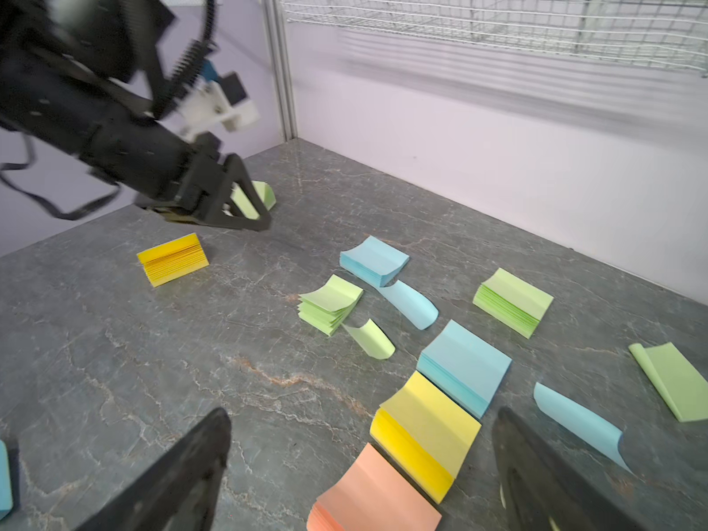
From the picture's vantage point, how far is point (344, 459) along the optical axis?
0.28 meters

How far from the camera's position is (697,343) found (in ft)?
1.18

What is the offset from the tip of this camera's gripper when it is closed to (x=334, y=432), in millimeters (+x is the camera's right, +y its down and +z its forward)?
(-21, 103, 198)

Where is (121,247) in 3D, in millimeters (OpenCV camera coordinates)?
(-383, -29, 495)

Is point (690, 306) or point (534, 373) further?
point (690, 306)

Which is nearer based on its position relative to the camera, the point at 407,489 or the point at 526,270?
the point at 407,489

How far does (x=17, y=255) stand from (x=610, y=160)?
91.1 centimetres

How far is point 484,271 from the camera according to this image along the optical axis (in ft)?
1.48

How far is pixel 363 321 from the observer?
387 mm

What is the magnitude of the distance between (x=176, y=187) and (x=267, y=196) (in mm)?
328

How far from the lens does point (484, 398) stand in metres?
0.29

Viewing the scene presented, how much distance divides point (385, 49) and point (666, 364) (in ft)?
2.05

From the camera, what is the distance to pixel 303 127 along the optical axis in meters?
0.83

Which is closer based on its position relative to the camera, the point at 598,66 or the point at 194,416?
the point at 194,416

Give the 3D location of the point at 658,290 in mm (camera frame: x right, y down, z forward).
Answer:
(438, 33, 421)

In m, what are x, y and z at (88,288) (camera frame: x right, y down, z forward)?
(-0.379, 0.030, 0.430)

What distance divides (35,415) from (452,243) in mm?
551

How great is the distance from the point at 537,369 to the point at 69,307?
59.9 centimetres

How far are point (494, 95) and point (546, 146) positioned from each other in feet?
0.38

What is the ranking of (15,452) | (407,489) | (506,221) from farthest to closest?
1. (506,221)
2. (15,452)
3. (407,489)

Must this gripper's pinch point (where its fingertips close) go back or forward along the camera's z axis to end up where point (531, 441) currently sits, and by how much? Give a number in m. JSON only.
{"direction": "back", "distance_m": 0.019}

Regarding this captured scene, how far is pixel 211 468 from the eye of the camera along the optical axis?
8.7cm

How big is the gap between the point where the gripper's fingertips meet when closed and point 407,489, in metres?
0.20

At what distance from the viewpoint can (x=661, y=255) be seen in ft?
1.36

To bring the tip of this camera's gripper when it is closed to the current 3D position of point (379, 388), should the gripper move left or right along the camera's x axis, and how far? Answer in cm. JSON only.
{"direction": "right", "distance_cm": 2.6}

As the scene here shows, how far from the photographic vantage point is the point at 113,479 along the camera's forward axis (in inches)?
10.62

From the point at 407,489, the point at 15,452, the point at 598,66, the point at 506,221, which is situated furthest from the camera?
the point at 506,221
